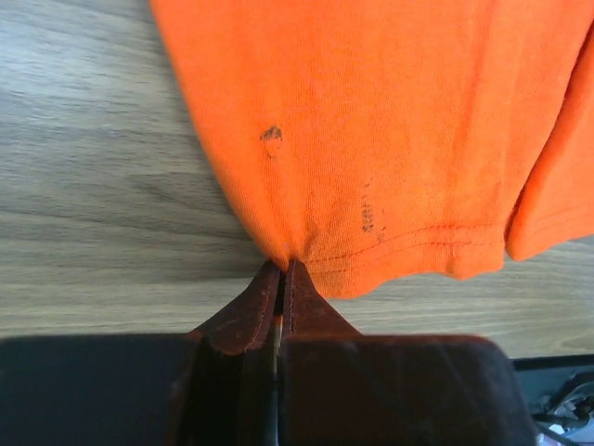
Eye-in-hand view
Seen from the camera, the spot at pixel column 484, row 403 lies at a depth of 0.03 meters.
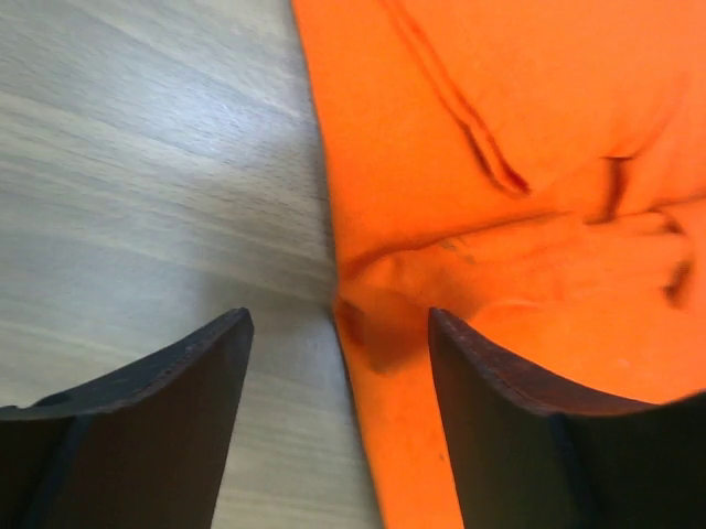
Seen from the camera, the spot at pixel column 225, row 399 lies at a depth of 0.12 meters.
